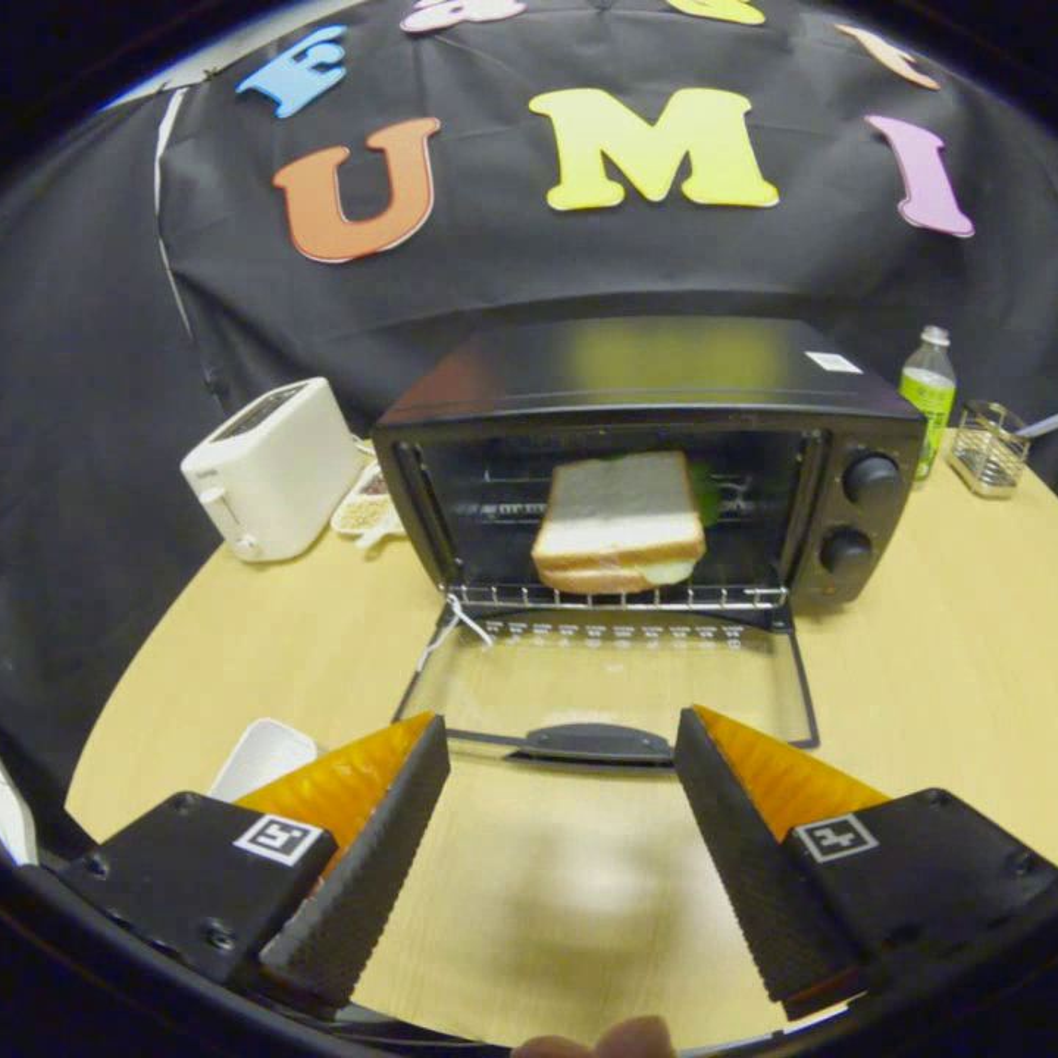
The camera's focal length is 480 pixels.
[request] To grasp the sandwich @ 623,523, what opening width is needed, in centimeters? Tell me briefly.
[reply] The width across the sandwich @ 623,523 works out to 10.1 centimeters.
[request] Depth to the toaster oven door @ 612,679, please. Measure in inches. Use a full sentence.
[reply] The camera sees the toaster oven door @ 612,679 at a depth of 12.5 inches.
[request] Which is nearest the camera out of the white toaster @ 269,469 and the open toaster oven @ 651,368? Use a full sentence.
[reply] Of the open toaster oven @ 651,368 and the white toaster @ 269,469, the one nearer the lens is the open toaster oven.
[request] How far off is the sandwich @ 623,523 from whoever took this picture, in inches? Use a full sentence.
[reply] The range from the camera to the sandwich @ 623,523 is 11.1 inches.
